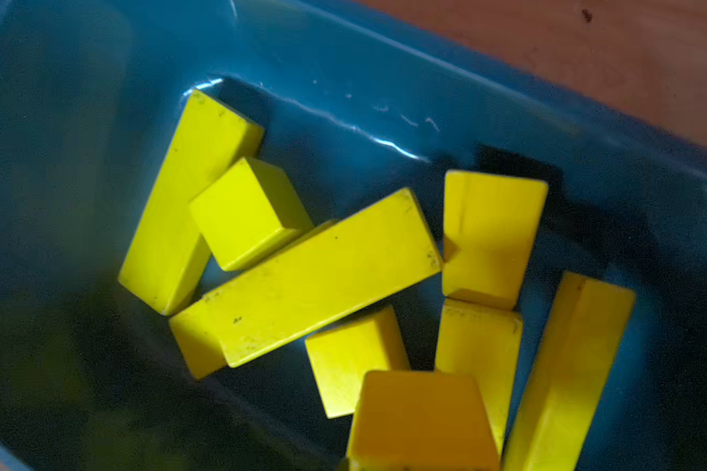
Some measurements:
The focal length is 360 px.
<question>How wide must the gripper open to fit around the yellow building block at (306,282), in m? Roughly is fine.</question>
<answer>0.03 metres</answer>
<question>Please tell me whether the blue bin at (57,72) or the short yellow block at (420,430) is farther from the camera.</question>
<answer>The blue bin</answer>
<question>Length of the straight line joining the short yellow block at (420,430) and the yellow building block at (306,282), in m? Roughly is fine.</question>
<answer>0.08 metres</answer>
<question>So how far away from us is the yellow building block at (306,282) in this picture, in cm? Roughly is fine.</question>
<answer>13 centimetres</answer>
